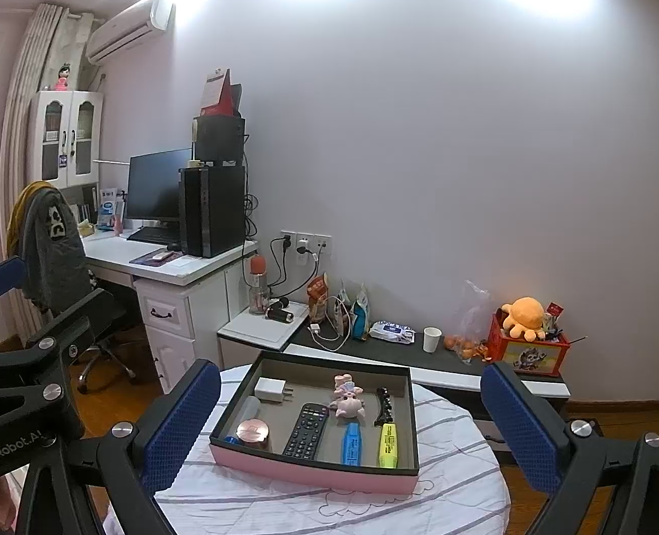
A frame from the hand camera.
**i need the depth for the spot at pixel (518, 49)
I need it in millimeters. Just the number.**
892

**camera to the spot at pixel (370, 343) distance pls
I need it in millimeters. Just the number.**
1278

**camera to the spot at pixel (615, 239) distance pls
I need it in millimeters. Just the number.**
957

